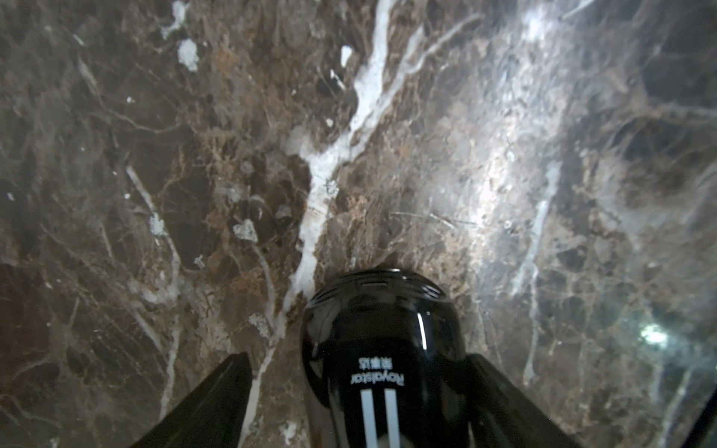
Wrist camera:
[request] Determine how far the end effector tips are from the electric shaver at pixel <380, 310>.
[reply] 3 cm
